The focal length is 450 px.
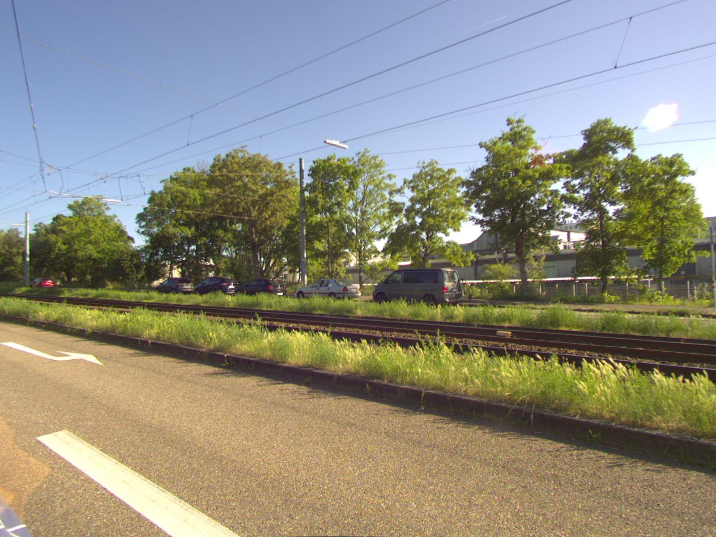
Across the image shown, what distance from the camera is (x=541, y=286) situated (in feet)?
88.1

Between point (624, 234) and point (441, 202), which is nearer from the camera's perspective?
point (624, 234)

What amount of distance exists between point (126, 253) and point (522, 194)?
55685 mm

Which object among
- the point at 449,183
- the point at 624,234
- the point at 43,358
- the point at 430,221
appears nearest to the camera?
the point at 43,358

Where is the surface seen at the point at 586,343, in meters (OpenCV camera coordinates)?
(4.45, 1.42, 8.99)

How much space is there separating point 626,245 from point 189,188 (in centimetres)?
4010

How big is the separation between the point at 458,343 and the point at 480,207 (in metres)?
19.5

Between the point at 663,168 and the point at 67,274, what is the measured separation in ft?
256

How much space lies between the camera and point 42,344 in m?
9.68

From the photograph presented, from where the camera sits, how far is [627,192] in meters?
24.1

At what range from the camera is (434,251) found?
34.1 meters

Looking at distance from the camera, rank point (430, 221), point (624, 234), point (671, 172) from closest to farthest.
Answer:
point (671, 172)
point (624, 234)
point (430, 221)

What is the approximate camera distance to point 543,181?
22490 mm

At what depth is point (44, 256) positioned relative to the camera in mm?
67619

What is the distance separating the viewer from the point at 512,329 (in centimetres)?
1211

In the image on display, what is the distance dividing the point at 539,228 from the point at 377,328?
15.6 metres

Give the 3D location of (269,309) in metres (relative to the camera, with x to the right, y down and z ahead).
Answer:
(-3.72, 1.68, 18.53)

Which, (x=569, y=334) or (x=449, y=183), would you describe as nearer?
(x=569, y=334)

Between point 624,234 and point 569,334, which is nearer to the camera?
point 569,334

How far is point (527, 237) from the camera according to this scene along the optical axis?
25904mm

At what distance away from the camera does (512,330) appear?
1194cm

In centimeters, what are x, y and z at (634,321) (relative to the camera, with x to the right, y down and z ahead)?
(657, 124, 1102)

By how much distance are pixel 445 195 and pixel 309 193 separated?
10.5m
